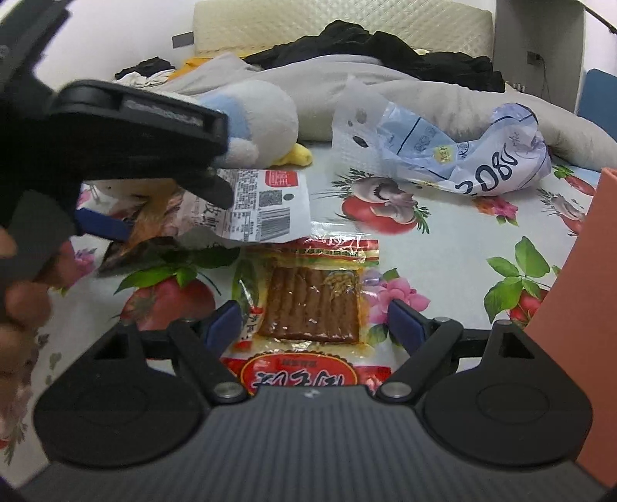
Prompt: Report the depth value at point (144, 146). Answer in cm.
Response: It's roughly 9.6 cm from the lens.

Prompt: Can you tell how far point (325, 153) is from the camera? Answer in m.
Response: Looks like 0.351 m.

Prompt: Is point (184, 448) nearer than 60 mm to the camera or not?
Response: yes

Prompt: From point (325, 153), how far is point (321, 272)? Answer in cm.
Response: That's roughly 20.9 cm.

